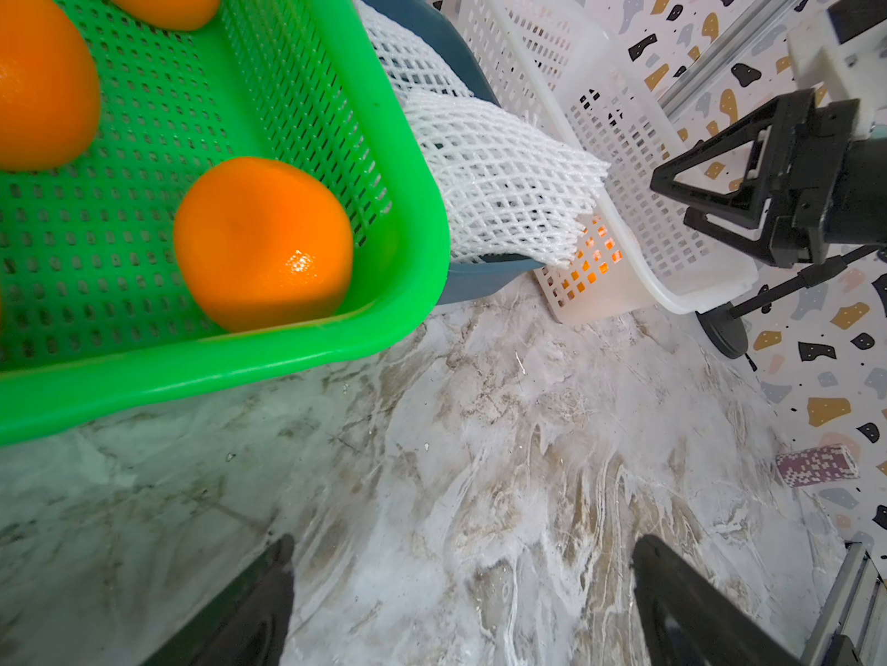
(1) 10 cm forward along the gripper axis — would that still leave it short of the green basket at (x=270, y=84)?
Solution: yes
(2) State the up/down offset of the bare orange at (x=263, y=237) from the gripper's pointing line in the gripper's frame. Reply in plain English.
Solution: 5.8 cm up in the tool frame.
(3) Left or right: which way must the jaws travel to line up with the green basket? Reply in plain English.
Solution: For the green basket, it's left.
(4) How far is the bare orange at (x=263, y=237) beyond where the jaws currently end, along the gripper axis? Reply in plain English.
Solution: The bare orange at (x=263, y=237) is 8.4 cm ahead.
